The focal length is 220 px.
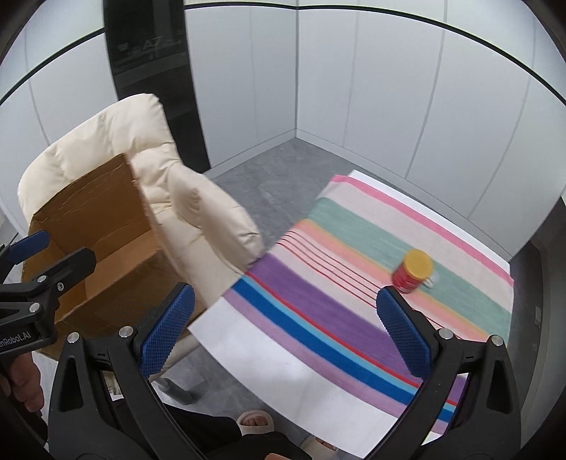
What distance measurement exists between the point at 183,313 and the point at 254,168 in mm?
1313

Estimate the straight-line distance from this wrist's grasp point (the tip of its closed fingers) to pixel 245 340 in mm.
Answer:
216

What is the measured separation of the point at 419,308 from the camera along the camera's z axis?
30.4cm

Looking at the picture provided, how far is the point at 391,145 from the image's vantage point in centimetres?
109.1

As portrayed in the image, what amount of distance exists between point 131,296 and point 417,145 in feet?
4.23

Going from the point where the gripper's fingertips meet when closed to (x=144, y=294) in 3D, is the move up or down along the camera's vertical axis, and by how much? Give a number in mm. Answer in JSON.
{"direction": "down", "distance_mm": 45}

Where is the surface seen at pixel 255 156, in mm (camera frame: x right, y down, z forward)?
(-192, -455, 1438)

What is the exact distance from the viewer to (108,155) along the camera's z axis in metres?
0.42

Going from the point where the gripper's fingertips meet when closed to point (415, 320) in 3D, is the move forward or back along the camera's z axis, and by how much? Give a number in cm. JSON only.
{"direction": "back", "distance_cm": 5.8}

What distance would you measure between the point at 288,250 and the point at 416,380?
1.052 feet

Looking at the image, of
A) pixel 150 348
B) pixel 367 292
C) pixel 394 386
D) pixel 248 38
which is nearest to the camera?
pixel 150 348

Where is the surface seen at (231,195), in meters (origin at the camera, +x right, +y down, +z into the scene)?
(-0.291, -0.152, 1.183)

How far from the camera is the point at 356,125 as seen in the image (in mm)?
1192

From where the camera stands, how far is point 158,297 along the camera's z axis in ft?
0.72

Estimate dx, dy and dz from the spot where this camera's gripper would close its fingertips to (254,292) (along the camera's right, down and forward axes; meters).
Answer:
(-0.048, 0.075, 0.205)

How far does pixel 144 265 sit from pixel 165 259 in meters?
0.02

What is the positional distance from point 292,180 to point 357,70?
77.1 centimetres

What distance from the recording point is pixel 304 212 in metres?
1.09

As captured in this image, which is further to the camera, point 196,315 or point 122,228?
point 122,228

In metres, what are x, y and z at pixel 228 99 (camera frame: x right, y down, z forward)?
(-0.303, -0.676, 1.031)

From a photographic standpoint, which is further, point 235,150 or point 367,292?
point 235,150

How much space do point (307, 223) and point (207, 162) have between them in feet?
3.18

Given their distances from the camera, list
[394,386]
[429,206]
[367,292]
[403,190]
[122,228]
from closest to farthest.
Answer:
[394,386], [367,292], [122,228], [429,206], [403,190]

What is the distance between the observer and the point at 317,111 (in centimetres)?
133.1

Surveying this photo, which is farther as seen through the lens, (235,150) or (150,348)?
(235,150)

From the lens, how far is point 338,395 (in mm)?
227

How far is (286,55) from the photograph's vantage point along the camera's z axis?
1086 mm
